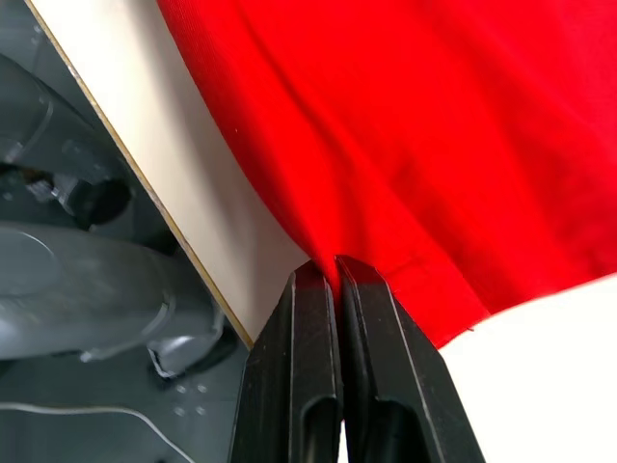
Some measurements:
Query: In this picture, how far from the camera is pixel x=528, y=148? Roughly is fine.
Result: Approx. 12 cm.
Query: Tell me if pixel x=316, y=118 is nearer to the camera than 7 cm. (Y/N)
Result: N.
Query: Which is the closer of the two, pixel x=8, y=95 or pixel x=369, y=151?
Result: Pixel x=369, y=151.
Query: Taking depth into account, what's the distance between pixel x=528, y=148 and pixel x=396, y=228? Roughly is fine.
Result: Approx. 6 cm.
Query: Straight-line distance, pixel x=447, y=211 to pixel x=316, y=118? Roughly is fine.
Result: Approx. 5 cm.
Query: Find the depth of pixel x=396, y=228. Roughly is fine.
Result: Approx. 11 cm.
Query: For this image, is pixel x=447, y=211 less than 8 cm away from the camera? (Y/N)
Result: N.
